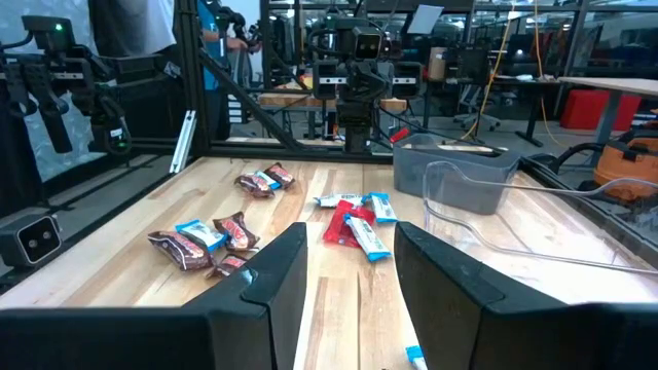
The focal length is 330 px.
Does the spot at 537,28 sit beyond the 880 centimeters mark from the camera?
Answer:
no
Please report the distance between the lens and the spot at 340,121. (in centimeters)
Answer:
73.7 centimeters
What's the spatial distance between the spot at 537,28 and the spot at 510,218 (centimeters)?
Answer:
427.0 centimeters
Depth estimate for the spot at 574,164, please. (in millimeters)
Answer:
3171 millimeters
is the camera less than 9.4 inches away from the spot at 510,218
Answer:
no
